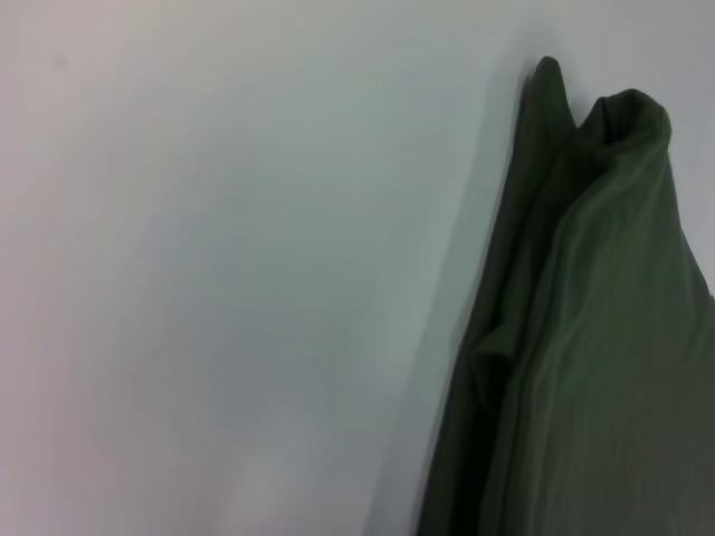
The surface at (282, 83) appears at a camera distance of 17.0 centimeters.
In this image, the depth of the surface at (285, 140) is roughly 17.0 centimeters.
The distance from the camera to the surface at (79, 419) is 12.6 centimeters.
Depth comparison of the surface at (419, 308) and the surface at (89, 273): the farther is the surface at (419, 308).
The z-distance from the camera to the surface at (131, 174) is 13.7 centimeters.
